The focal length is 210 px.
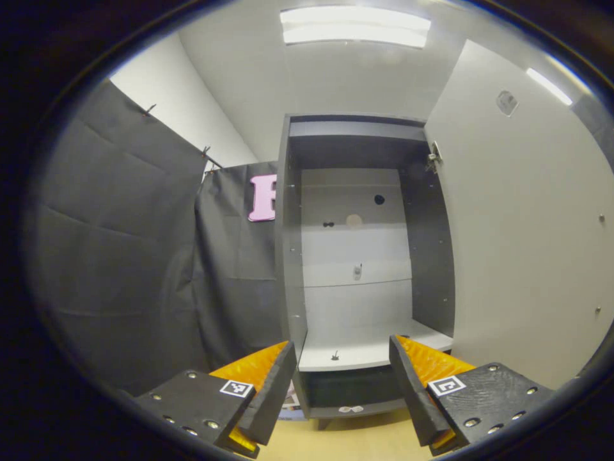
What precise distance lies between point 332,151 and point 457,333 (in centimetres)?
67.5

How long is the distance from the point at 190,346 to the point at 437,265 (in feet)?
3.870

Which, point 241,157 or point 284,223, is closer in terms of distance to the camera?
point 284,223

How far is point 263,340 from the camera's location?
0.902 metres

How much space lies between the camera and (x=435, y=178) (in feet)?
1.457

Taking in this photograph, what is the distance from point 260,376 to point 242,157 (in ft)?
10.640

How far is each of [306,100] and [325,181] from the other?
7.106 feet

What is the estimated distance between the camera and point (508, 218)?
20.8 cm

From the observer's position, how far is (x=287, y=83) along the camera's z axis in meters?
1.816

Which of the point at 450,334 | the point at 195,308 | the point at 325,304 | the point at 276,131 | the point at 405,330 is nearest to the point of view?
the point at 450,334

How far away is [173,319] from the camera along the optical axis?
767 millimetres

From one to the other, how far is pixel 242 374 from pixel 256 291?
975 millimetres

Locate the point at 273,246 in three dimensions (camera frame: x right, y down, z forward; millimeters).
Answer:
(-186, 97, 1109)

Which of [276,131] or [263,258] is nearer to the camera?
[263,258]

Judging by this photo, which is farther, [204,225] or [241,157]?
[241,157]

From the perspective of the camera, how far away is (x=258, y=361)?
0.107 metres

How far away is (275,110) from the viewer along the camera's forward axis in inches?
90.43

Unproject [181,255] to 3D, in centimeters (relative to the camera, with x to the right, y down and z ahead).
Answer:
(-70.0, 14.9, 97.8)

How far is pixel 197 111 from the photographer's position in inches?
65.50

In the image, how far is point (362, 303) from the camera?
2.076 ft

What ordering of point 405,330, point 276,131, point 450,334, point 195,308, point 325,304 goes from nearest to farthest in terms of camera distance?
point 450,334 < point 405,330 < point 325,304 < point 195,308 < point 276,131

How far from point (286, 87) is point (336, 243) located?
2350 millimetres

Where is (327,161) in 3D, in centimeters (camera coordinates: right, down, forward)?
(6.8, -27.7, 68.5)
